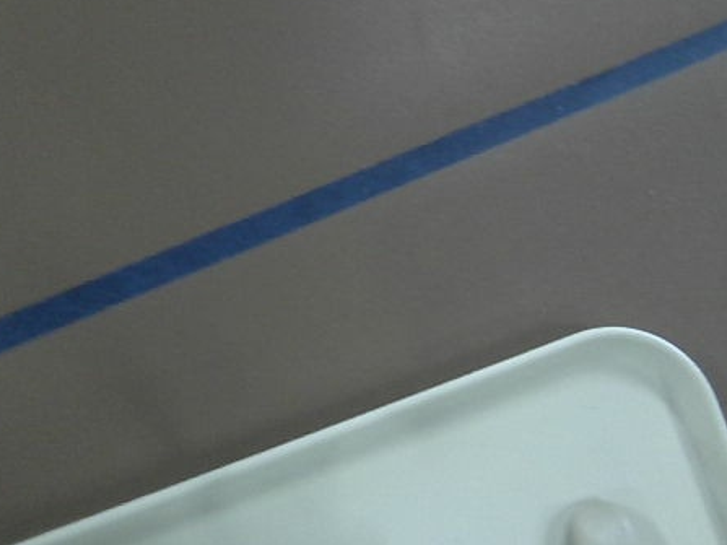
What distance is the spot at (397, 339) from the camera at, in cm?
23.2 cm.
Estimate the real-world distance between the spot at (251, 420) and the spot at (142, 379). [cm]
3.4 cm.
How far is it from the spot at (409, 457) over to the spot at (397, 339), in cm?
3.6 cm.
